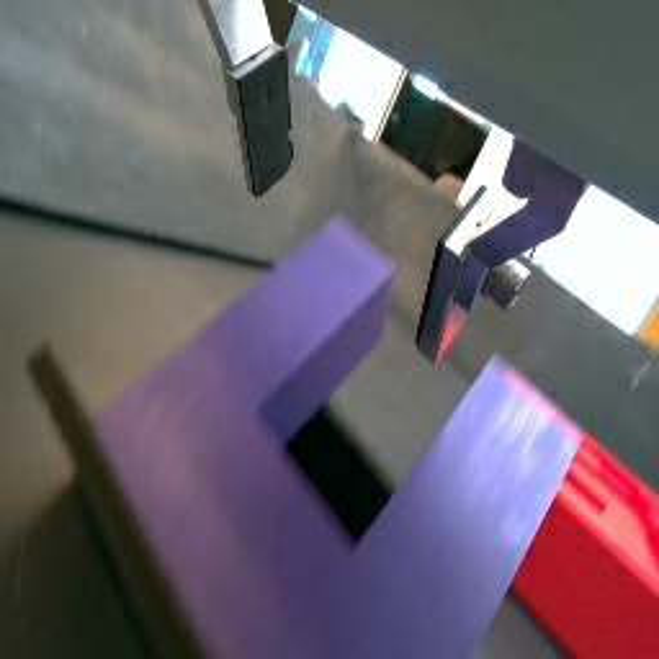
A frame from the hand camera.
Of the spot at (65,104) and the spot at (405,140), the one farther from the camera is the spot at (405,140).
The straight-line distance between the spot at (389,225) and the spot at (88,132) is 424 mm.
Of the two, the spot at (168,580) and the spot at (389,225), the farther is the spot at (389,225).
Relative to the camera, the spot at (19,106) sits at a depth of 229 mm.
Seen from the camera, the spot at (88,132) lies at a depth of 262 mm.
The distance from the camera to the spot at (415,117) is 2516 mm.
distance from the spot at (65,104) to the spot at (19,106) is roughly 28 mm
